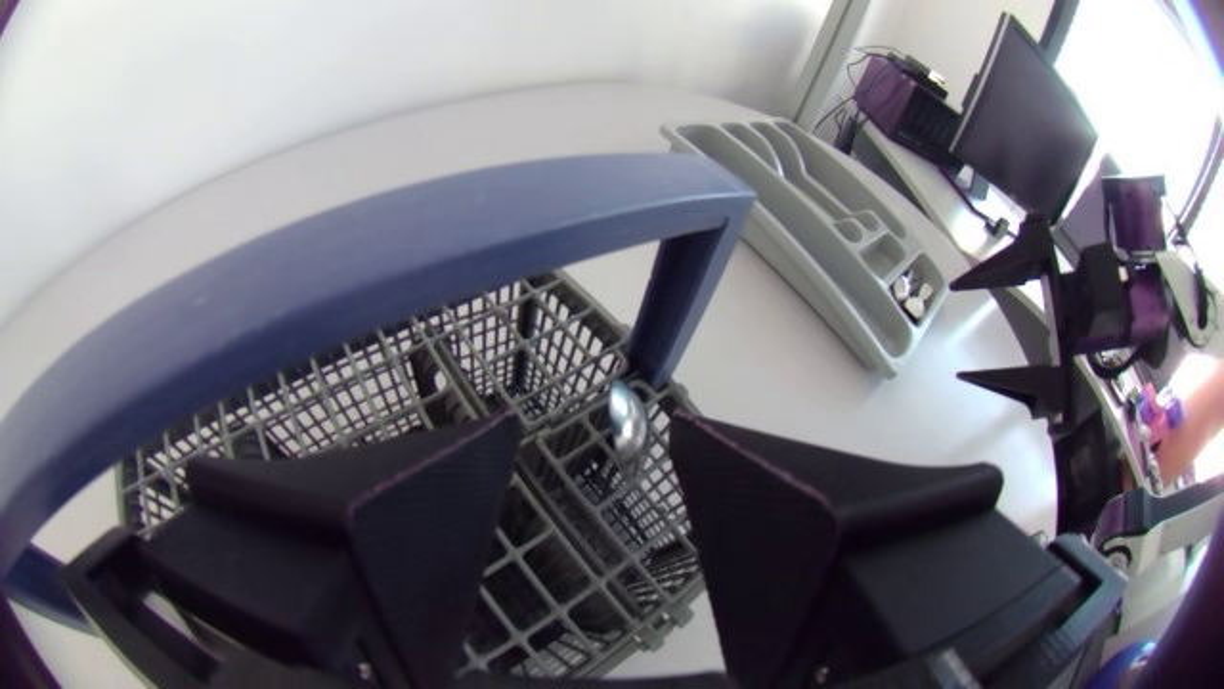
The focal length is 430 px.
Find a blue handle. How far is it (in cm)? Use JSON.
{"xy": [435, 240], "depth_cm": 4.9}
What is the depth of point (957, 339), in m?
0.424
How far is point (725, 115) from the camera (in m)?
0.672
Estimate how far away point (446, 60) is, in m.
0.485
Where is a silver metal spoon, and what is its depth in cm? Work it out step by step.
Location: (626, 412)
Edge pixels: (623, 384), (636, 471)
Size in pixels = sqrt((636 - 623)^2 + (471 - 384)^2) = 88 px
Real size: about 2.8 cm
Depth = focal length * real size / size in pixels = 430 * 2.8 / 88 = 13.7 cm
